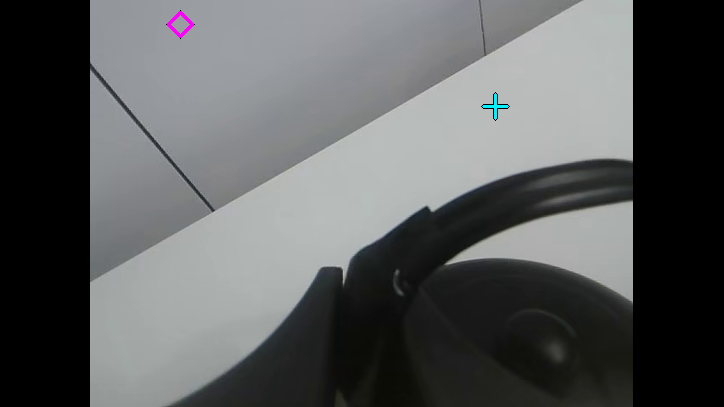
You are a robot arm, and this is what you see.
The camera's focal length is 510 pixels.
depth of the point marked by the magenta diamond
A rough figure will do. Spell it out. forty-three centimetres
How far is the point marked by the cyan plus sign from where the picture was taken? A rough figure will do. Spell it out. forty-three centimetres
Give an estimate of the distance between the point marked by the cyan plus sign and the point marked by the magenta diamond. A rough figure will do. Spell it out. twenty-seven centimetres
